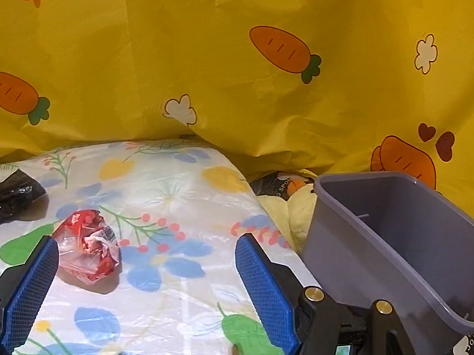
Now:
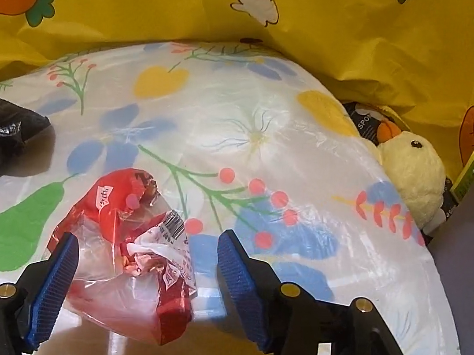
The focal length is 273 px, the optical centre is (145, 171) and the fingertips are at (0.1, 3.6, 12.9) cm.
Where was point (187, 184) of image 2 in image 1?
[123, 224]
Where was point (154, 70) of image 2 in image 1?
[113, 161]
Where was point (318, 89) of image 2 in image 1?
[224, 165]
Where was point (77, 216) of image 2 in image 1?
[62, 228]
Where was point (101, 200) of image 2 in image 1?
[74, 220]
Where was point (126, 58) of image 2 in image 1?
[96, 153]
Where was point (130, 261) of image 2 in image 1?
[86, 246]
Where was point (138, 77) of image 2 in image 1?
[102, 166]
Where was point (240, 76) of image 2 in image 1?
[166, 163]
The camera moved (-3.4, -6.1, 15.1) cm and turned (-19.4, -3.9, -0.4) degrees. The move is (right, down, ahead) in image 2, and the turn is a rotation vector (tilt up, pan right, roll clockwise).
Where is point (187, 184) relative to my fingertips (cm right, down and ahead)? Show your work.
Match in image 1: (123, 224)
Lens distortion: small
Corrected for the turn = (123, 224) rotated by (19.4, 3.9, 0.4) degrees = (142, 130)
Disparity in y = 130 - 184 = -54 px
Pixels from centre = 130 - 171 = -41 px
Depth = (focal length * move down - pixels from centre * move ahead) / disparity = (273 * (-6.1) - (-41) * 15.1) / (-54) = (-1665.3 - (-619.1)) / (-54) = -1046.2 / (-54) = 19.4 cm
Right of the camera = (x - centre x) * depth / focal length = (187 - 145) * 19.4 / 273 = 3.0 cm
Down from the camera = (y - centre y) * depth / focal length = (184 - 171) * 19.4 / 273 = 0.9 cm
From the fingertips = (right, down, depth) - fingertips = (3.0, 0.9, 19.4) - (0.1, 3.6, 12.9) = (2.9, -2.7, 6.5) cm
Would closing now pinch that exact spot? no
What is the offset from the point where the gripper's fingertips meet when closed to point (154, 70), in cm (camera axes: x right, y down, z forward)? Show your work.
Match in image 1: (113, 161)
Lens distortion: small
Corrected for the turn = (113, 161) rotated by (19.4, 3.9, 0.4) degrees = (131, 64)
Disparity in x = 131 - 154 = -23 px
Pixels from centre = 131 - 145 = -14 px
Depth = (focal length * move right - pixels from centre * move ahead) / disparity = (273 * (-3.4) - (-14) * 15.1) / (-23) = (-928.2 - (-211.4)) / (-23) = -716.8 / (-23) = 31.2 cm
Right of the camera ≈ 1.1 cm
Down from the camera ≈ -12.2 cm
From the fingertips = (right, down, depth) - fingertips = (1.1, -12.2, 31.2) - (0.1, 3.6, 12.9) = (1.0, -15.8, 18.3) cm
Would closing now pinch that exact spot? no
